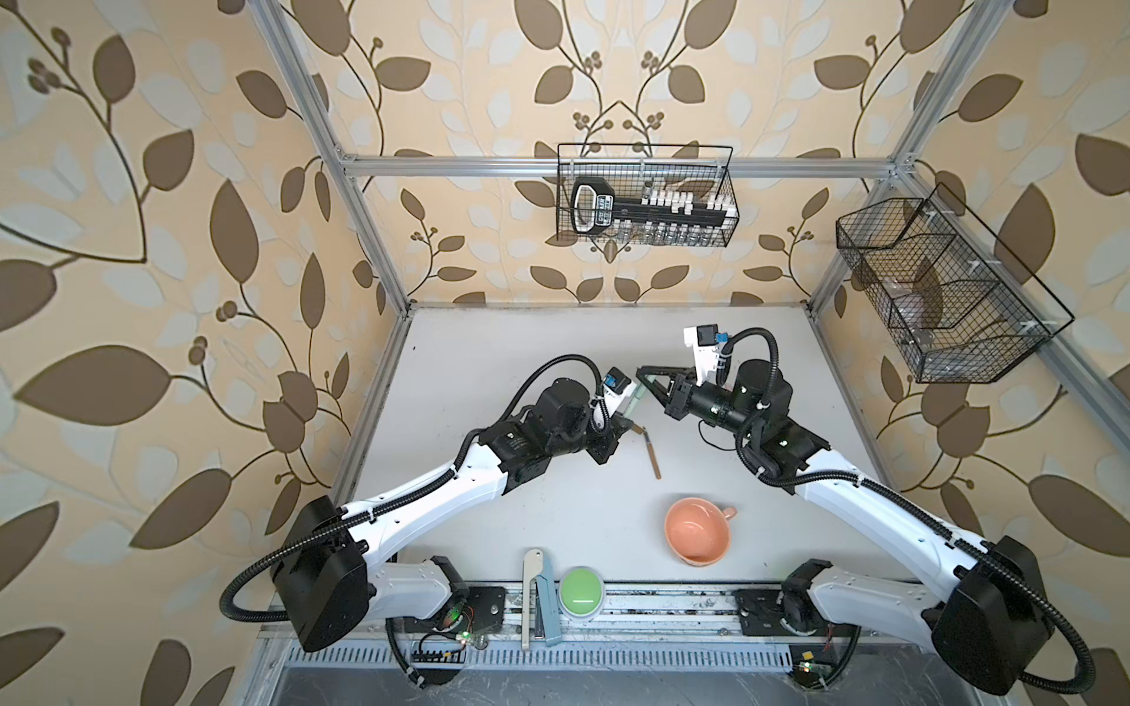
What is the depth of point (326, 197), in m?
0.930
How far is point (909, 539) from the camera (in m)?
0.449
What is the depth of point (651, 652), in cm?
71.8
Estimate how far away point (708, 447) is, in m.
0.677
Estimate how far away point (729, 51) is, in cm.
77.7
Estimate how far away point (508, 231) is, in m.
1.063
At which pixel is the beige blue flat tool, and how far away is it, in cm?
(538, 579), 75.8 cm
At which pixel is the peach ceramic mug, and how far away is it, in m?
(700, 529), 0.832 m
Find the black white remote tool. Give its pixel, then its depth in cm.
(594, 206), 84.4 cm
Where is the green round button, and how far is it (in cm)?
(582, 592), 75.3 cm
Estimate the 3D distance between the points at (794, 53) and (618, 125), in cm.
33.3
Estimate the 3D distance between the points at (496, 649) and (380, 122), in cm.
101.2
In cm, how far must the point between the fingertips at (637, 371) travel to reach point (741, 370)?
18.7
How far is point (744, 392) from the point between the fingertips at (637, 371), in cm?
20.0
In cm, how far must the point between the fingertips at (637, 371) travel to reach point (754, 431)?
21.2
